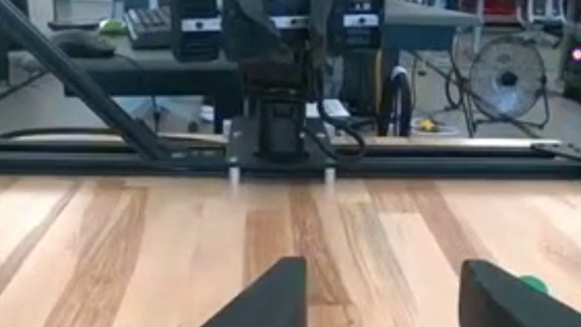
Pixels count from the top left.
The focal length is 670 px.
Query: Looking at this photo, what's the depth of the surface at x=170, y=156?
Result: 78.6 cm
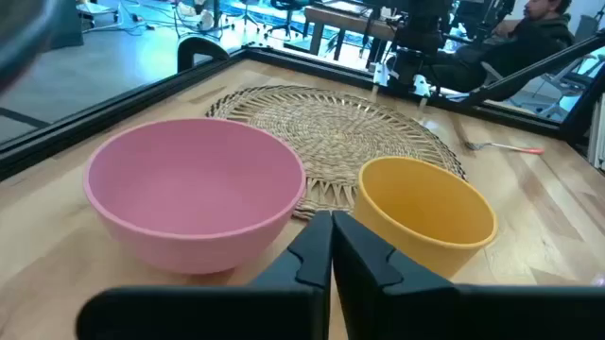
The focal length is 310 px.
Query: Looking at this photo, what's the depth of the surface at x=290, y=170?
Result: 24.9 cm
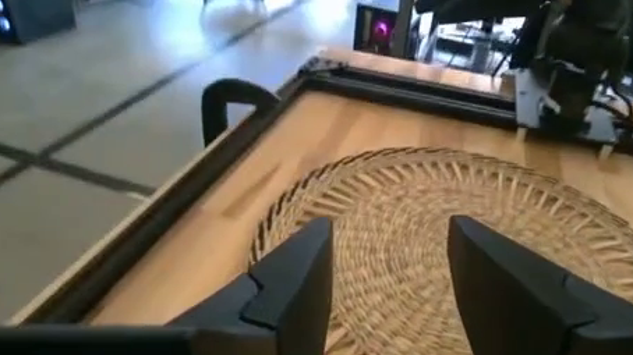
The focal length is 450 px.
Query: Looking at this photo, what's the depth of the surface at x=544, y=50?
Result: 53.7 cm
